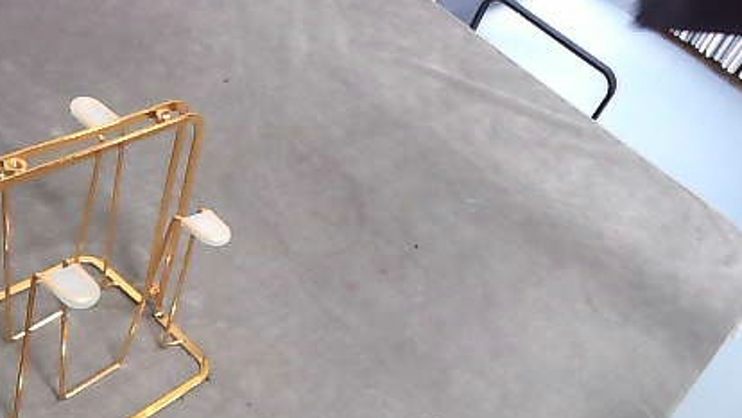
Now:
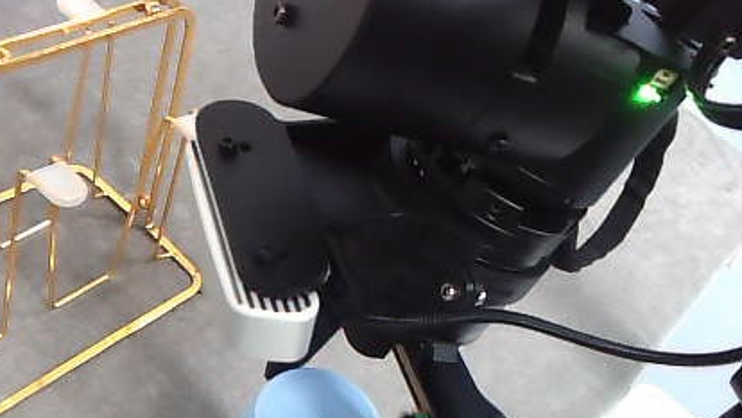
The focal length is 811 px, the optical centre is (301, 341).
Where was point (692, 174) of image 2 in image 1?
[690, 249]
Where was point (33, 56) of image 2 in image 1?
[48, 165]
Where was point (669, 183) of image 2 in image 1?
[668, 259]
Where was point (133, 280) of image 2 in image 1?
[143, 369]
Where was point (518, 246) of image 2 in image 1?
moved
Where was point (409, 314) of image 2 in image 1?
moved
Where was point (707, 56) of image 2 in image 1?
moved
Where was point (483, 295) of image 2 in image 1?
moved
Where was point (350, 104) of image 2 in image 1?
moved
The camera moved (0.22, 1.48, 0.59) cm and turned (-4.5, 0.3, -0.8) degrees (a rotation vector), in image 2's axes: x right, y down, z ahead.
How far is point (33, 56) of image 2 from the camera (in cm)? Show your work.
Same point in image 1: (48, 165)
Lens distortion: small
Corrected for the turn = (48, 165) rotated by (4.5, -0.3, 0.8) degrees = (41, 93)
Parallax in y = 93 - 56 = 37 px
Pixels from centre = 93 - 341 = -248 px
Depth = (focal length × move down - pixels from centre × move ahead) / parallax = (811 × 1.48 - (-248) × 0.59) / 37 = (1200.28 - (-146.32)) / 37 = 1346.6 / 37 = 36.4 cm
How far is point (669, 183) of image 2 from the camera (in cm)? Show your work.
Same point in image 1: (668, 259)
Lens distortion: small
Corrected for the turn = (668, 259) rotated by (4.5, -0.3, 0.8) degrees = (668, 199)
Parallax in y = 199 - 183 = 16 px
Pixels from centre = 199 - 341 = -142 px
Depth = (focal length × move down - pixels from centre × move ahead) / parallax = (811 × 1.48 - (-142) × 0.59) / 16 = (1200.28 - (-83.78)) / 16 = 1284.06 / 16 = 80.3 cm
